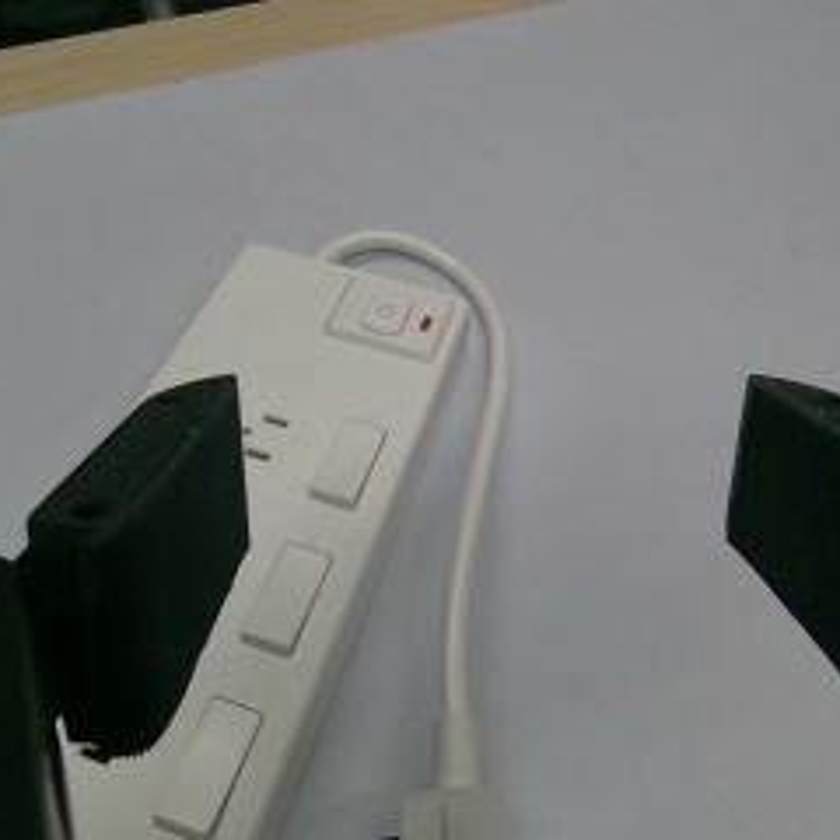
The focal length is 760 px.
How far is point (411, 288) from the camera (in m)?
0.264
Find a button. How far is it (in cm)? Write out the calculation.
Pixel: (288, 593)
Endpoints: (263, 649), (306, 546)
Span in pixels = √((306 − 263)² + (649 − 546)²) = 112 px
True span ≈ 2.9 cm
Distance = focal length × true span ÷ span in pixels = 760 × 2.9 ÷ 112 = 19.7 cm
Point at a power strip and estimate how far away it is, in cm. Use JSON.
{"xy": [334, 341], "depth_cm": 24.9}
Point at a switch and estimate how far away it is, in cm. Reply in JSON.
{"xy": [341, 481], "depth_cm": 21.8}
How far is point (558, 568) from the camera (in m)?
0.233
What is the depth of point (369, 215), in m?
0.321
